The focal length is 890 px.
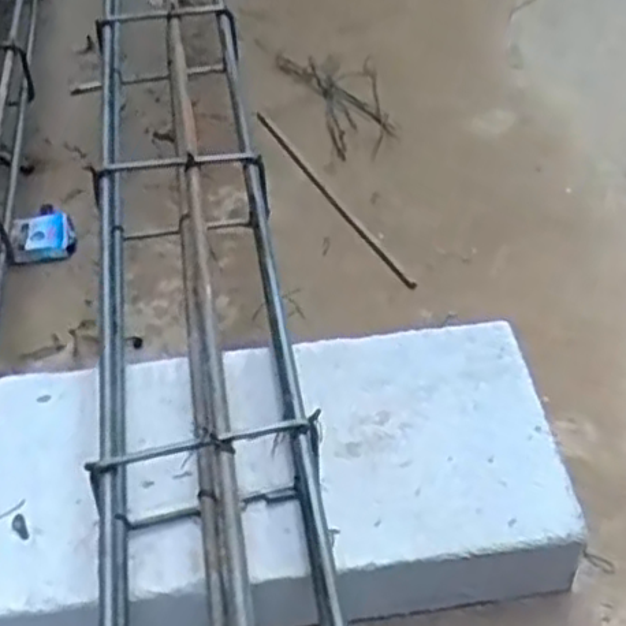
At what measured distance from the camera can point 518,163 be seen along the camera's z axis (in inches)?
37.05

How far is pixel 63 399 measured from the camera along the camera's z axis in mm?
656

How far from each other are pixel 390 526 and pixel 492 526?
0.221ft

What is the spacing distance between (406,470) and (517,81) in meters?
0.589

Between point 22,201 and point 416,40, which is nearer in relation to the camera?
point 22,201

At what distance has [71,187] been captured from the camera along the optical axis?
0.950m

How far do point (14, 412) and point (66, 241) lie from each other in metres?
0.276

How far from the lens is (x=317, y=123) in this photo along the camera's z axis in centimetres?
99.9

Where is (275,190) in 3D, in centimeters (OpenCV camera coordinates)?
(-3.8, -12.5, 90.7)

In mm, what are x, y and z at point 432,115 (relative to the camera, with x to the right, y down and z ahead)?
(135, -223, 1000)

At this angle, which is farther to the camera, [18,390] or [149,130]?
[149,130]

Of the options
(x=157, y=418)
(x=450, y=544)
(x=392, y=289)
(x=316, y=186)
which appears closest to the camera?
(x=450, y=544)

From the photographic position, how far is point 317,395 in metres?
0.646

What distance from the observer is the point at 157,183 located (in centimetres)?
94.5

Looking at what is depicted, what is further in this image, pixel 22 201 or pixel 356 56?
pixel 356 56

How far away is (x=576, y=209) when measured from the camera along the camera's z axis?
908mm

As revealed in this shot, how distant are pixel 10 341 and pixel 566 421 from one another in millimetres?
487

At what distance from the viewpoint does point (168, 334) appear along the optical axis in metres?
0.808

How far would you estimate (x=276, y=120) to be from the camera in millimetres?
1005

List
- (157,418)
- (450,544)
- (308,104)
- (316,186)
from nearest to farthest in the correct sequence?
1. (450,544)
2. (157,418)
3. (316,186)
4. (308,104)

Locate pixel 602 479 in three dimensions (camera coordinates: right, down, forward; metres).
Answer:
(0.222, 0.128, 0.678)

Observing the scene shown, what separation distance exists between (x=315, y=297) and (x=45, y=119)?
0.436m

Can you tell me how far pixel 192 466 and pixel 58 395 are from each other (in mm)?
127
